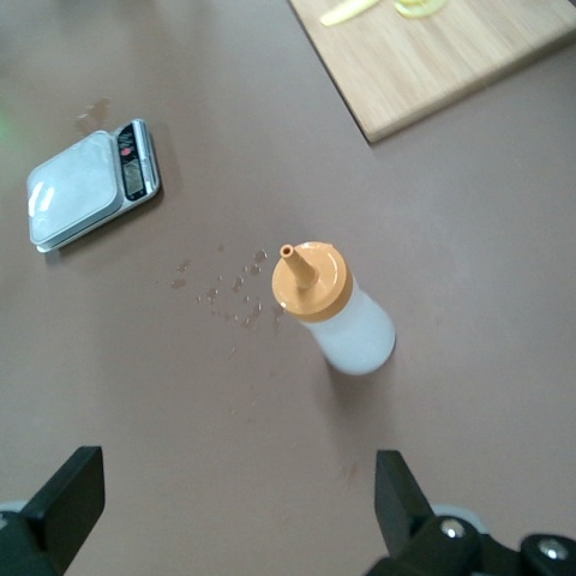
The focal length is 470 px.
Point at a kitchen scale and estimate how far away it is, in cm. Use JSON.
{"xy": [91, 186], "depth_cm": 62.4}
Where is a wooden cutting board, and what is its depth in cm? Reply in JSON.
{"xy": [451, 59], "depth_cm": 50.8}
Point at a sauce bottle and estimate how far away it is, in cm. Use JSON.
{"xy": [333, 315], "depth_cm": 31.4}
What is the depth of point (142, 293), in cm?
57.3
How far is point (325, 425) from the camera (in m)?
0.433
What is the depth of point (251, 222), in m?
0.550
